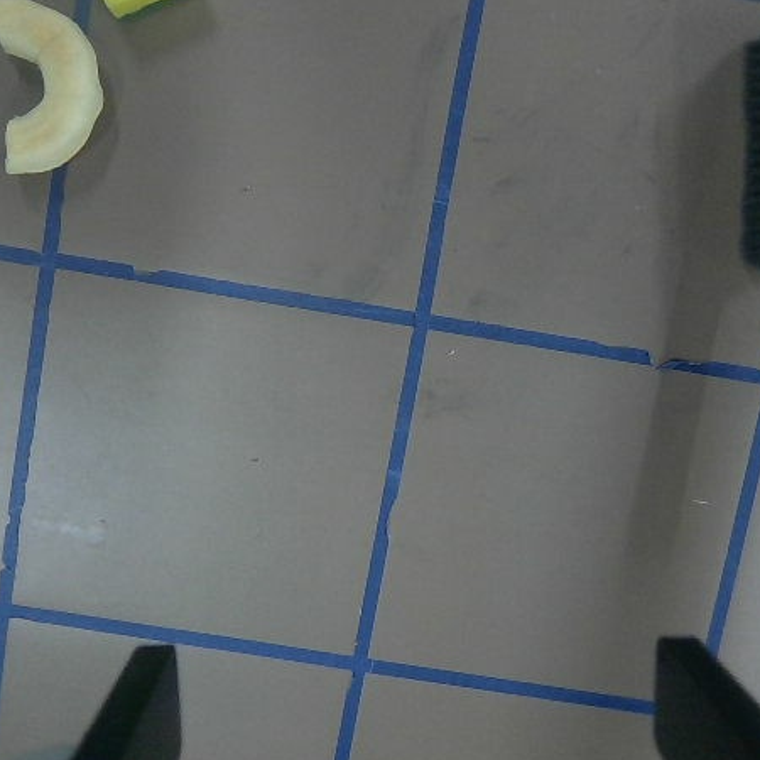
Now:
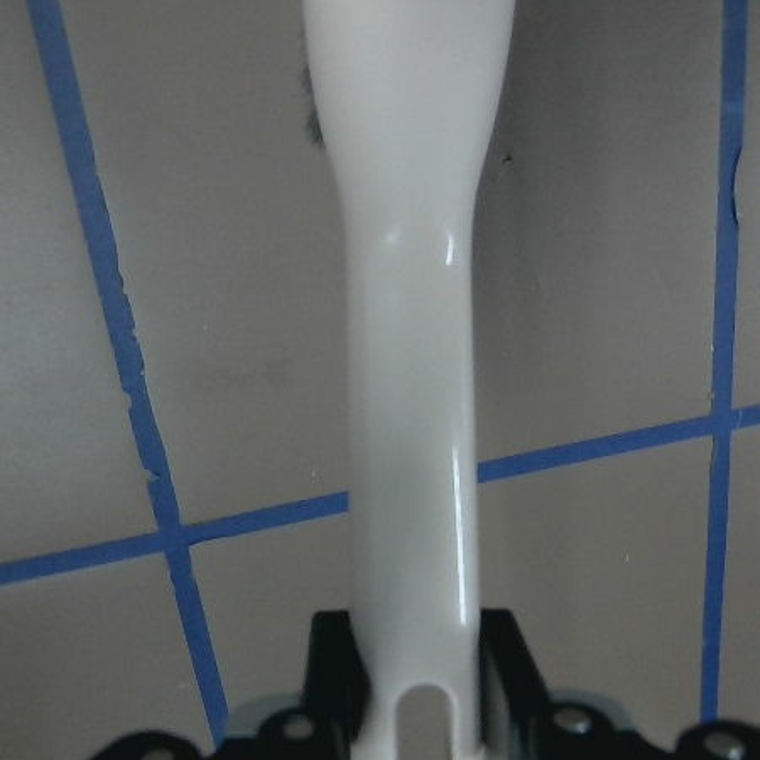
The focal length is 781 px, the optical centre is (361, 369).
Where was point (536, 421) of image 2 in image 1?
[237, 619]
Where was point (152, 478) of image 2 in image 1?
[4, 569]
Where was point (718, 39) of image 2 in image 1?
[390, 435]
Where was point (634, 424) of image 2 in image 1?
[299, 644]
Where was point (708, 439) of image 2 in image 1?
[347, 673]
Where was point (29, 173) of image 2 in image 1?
[3, 389]
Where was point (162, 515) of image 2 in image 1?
[1, 593]
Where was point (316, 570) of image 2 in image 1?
[77, 663]
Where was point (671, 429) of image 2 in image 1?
[323, 657]
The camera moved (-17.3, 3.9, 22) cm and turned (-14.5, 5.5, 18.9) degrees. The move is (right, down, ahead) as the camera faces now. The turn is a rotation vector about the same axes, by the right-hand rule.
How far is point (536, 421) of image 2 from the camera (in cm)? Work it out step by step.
In image 1: (237, 619)
Lens distortion: small
With the camera's turn undone = (237, 619) rotated by (14.5, -5.5, -18.9) degrees = (222, 456)
Parallax in x = 222 − 536 = -314 px
Pixels from centre = 222 − 361 = -139 px
Depth = (focal length × move right − pixels from centre × move ahead) ÷ parallax = (781 × (-17.3) − (-139) × 22) ÷ (-314) = (-13511.3 − (-3058)) ÷ (-314) = -10453.3 ÷ (-314) = 33.3 cm
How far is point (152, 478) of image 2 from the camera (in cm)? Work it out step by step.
In image 1: (4, 569)
Lens distortion: small
With the camera's turn undone = (4, 569) rotated by (14.5, -5.5, -18.9) degrees = (-16, 490)
Parallax in x = -16 − 152 = -168 px
Pixels from centre = -16 − 361 = -377 px
Depth = (focal length × move right − pixels from centre × move ahead) ÷ parallax = (781 × (-17.3) − (-377) × 22) ÷ (-168) = (-13511.3 − (-8294)) ÷ (-168) = -5217.3 ÷ (-168) = 31.1 cm
